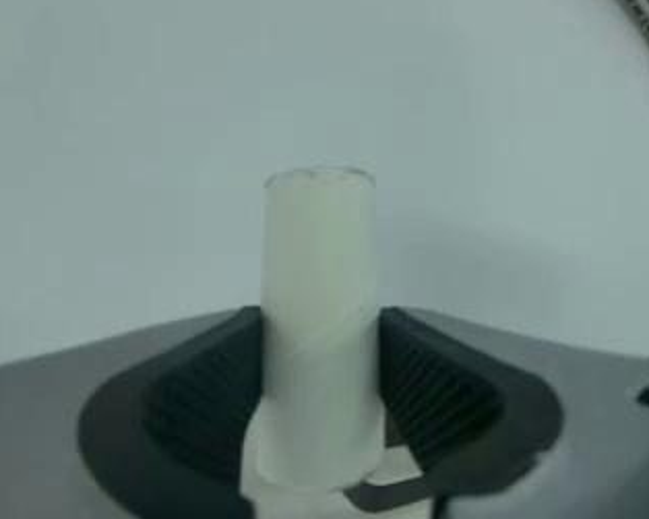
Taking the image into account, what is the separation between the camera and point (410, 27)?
0.284 metres

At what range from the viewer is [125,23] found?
0.590 feet

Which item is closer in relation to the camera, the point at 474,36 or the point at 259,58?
the point at 259,58

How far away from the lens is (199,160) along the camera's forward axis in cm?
21.6

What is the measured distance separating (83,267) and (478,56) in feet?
1.612

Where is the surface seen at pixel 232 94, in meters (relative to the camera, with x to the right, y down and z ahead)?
(-0.077, -0.130, 0.220)

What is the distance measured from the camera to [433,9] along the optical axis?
29.8 centimetres

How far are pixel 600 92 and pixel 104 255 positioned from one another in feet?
3.108

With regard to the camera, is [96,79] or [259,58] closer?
[96,79]

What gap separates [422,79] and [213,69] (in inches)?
8.84

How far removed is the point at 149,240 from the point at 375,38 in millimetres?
290

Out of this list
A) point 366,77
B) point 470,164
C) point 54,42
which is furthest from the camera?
point 470,164

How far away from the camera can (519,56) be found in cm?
37.2

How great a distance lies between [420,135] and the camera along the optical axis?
0.292 meters

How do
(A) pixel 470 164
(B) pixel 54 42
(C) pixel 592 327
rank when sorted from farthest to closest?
(C) pixel 592 327
(A) pixel 470 164
(B) pixel 54 42

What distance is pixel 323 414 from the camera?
105mm

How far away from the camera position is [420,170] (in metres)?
0.293

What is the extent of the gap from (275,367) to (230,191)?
0.512 feet

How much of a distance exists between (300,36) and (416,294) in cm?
26.9

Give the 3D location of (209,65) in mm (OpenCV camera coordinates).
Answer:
(-98, -153, 211)

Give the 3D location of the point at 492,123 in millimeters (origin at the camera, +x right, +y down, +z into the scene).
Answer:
(219, -162, 339)

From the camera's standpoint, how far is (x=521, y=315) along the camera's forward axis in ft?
1.198

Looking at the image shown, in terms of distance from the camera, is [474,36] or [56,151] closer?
[56,151]
